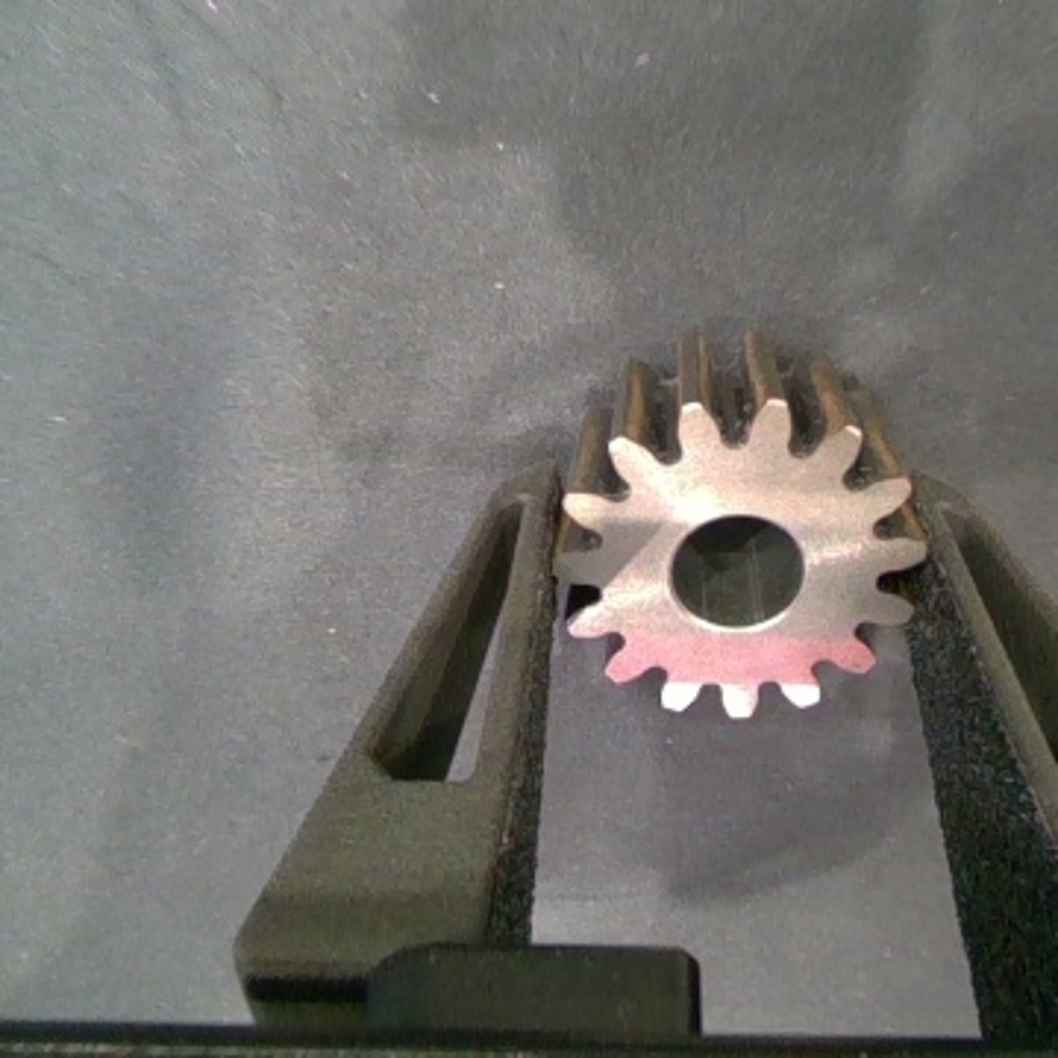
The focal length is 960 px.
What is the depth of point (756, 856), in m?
0.172
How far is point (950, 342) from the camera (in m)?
0.125
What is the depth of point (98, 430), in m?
0.132
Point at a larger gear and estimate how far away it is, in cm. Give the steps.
Pixel: (739, 495)
Edges: (571, 486), (902, 569)
Apparent size = √((902 − 571)² + (569 − 486)²) = 341 px
Physical size ≈ 4.0 cm
Distance from the camera = focal length × physical size / apparent size = 960 × 4.0 / 341 = 11.3 cm
